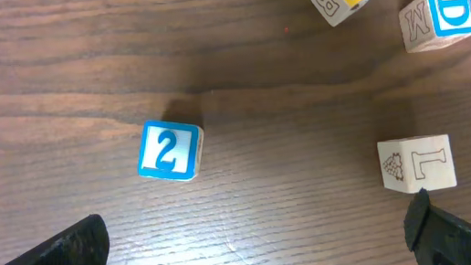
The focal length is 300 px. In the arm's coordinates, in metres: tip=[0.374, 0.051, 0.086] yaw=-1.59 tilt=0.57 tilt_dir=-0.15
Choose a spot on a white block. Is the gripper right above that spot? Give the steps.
White block: pixel (416, 156)
Going straight down, the gripper lands at: (239, 202)
Offset right in the picture ≈ 0.100 m
Offset up in the picture ≈ 0.029 m
Picture right, in the arm's axes = (cos(yaw), sin(yaw)) = (cos(-1.59), sin(-1.59)) = (-0.019, -1.000)
Picture up, in the arm's axes = (-sin(yaw), cos(yaw)) = (1.000, -0.019)
Move = offset right · picture right + offset up · picture up = 0.100 · (-0.019, -1.000) + 0.029 · (1.000, -0.019) = (0.027, -0.101) m
Goal = tip + move = (0.374, 0.051) + (0.027, -0.101) = (0.401, -0.050) m
Length of the move = √(0.027² + (-0.101)²) = 0.105 m
Lined up (within 0.02 m)? 0.105 ≥ 0.02, so no
